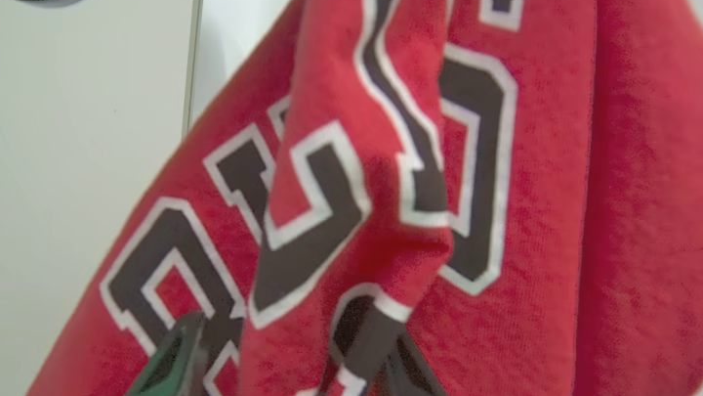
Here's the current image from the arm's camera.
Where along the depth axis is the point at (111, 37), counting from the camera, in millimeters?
600 mm
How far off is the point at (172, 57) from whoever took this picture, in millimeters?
656 mm
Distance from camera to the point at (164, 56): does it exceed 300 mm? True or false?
True
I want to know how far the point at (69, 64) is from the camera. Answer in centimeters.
56.9 cm
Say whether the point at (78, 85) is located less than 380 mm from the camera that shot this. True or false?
False
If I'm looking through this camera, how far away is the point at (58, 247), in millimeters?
576 mm
